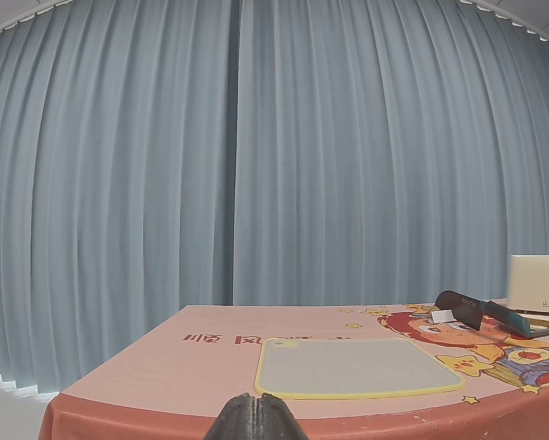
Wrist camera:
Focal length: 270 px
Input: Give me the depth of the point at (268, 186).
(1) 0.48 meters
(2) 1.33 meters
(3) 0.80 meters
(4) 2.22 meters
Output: 2
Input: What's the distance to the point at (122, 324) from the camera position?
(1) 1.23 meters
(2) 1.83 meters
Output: 1
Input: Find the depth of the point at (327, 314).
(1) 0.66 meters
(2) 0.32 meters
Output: 1
